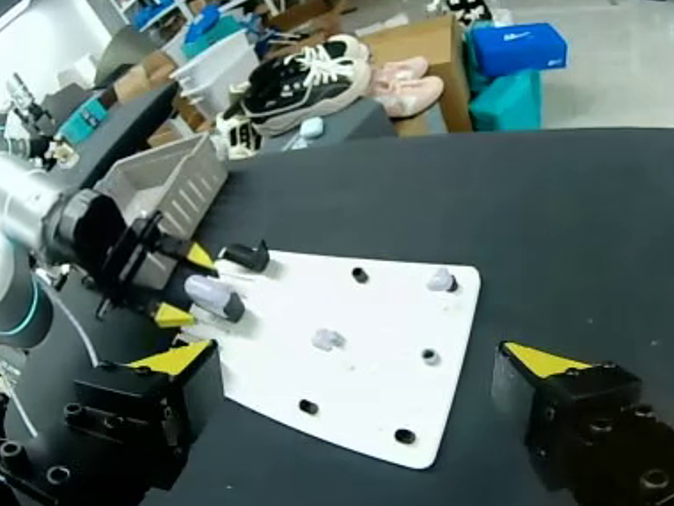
- the spot at (603, 233) distance from viewpoint: 25 cm.
- camera depth of the spot at (673, 267): 20 cm.
- distance the spot at (673, 267) to the spot at (476, 48): 120 cm.
